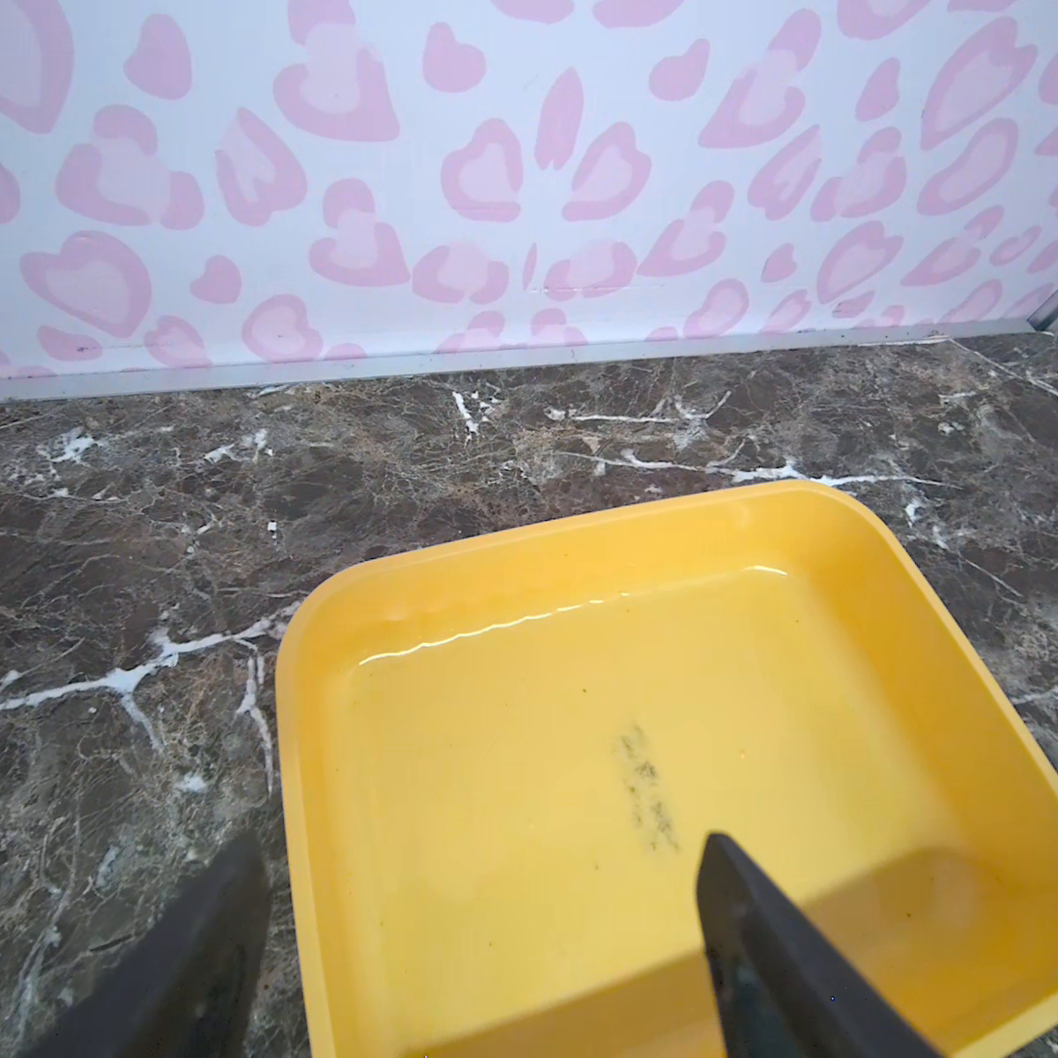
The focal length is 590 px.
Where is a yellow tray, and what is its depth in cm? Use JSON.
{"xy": [573, 692], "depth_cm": 34.4}
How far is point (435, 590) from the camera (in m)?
0.318
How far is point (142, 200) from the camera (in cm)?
36.0
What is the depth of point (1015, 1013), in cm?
23.8
